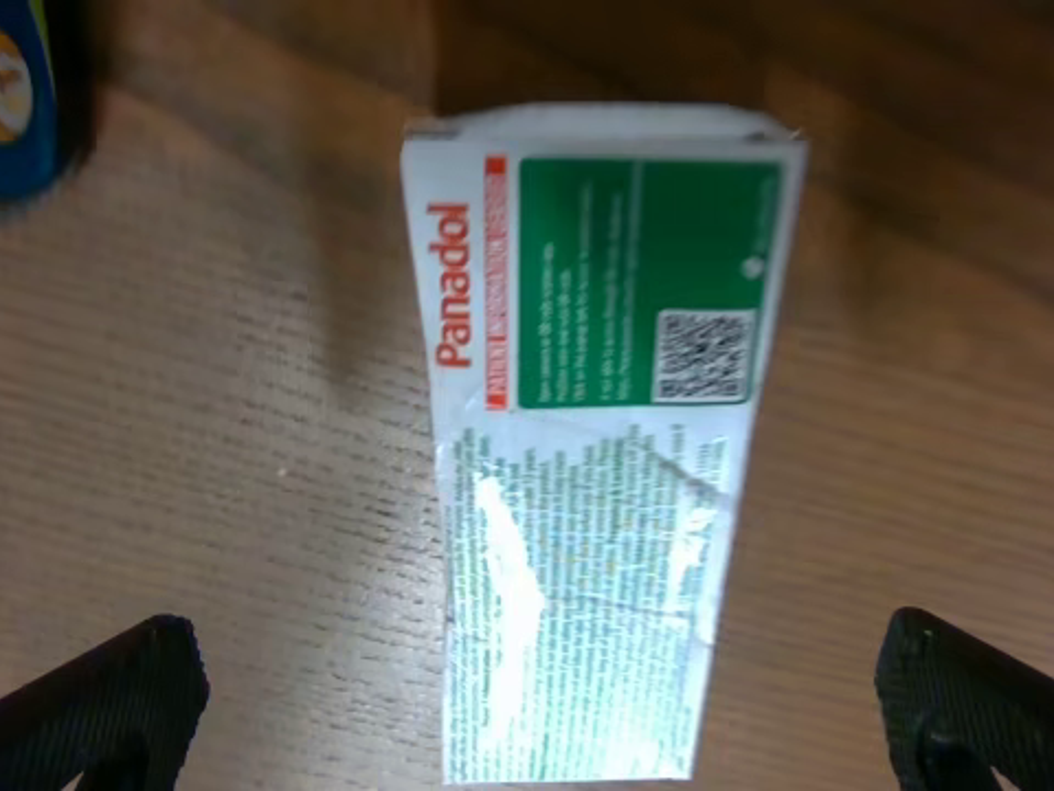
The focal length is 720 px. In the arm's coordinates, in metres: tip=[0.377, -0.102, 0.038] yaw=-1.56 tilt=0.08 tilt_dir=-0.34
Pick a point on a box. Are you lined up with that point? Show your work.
Box: pixel (602, 212)
Going straight down, the gripper lands at: (514, 563)
Error right in the image ≈ 0.011 m
Error up in the image ≈ 0.055 m
Image right, in the arm's axes = (cos(yaw), sin(yaw)) = (cos(-1.56), sin(-1.56)) = (0.011, -1.000)
Image up, in the arm's axes = (-sin(yaw), cos(yaw)) = (1.000, 0.011)
Move = error right × image right + error up × image up = 0.011 × (0.011, -1.000) + 0.055 × (1.000, 0.011) = (0.055, -0.010) m
Target = tip + move = (0.377, -0.102) + (0.055, -0.010) = (0.432, -0.112) m
Distance to move = √(0.055² + (-0.010)²) = 0.056 m
Lined up (within 0.02 m)? 0.056 ≥ 0.02, so no
